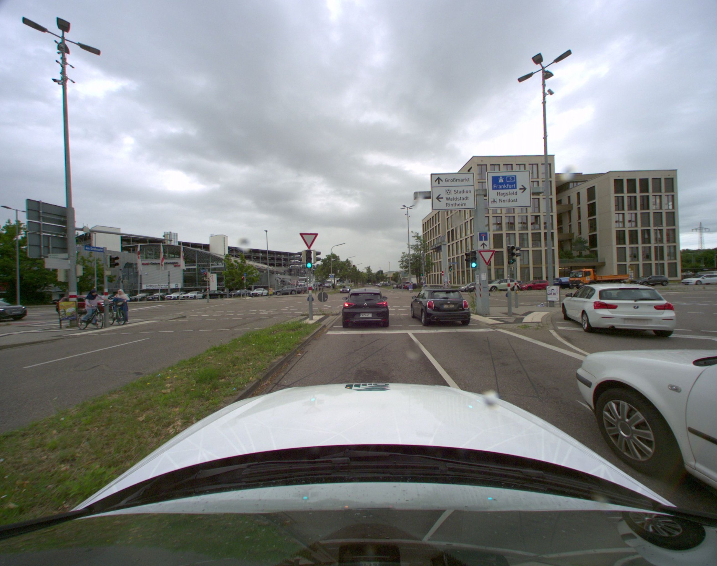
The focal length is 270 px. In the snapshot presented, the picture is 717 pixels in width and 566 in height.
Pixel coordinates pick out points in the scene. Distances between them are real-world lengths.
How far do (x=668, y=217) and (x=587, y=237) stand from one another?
13.8m

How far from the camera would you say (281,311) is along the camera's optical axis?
17238mm

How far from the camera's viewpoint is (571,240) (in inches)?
2604

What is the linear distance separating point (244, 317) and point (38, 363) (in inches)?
327

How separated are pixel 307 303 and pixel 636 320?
2023cm

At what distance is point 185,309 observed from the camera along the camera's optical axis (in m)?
22.3

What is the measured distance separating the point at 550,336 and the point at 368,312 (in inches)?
208

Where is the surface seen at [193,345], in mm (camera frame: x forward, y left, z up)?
(7177, 4555, -1698)

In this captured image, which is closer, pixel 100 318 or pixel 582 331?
pixel 582 331

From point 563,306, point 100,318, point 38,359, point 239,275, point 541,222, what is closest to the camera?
point 38,359

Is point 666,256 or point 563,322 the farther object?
point 666,256

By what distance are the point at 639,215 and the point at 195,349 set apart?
79.8m

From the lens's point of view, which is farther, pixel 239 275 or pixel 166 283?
pixel 166 283

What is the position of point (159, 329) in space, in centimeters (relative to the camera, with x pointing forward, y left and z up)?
(1081, 824, -190)

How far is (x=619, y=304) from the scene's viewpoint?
7057 mm

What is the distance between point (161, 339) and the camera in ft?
27.6

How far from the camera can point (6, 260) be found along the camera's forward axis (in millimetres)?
36015

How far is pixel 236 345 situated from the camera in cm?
633

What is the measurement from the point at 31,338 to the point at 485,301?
24.1 metres

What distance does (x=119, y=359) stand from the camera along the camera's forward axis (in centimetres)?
606

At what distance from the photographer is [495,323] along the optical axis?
1007 centimetres

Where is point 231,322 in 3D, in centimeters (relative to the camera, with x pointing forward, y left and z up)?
(1237, 607, -186)

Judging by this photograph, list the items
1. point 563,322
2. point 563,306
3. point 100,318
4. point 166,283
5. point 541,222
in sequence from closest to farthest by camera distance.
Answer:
point 563,322 → point 563,306 → point 100,318 → point 541,222 → point 166,283
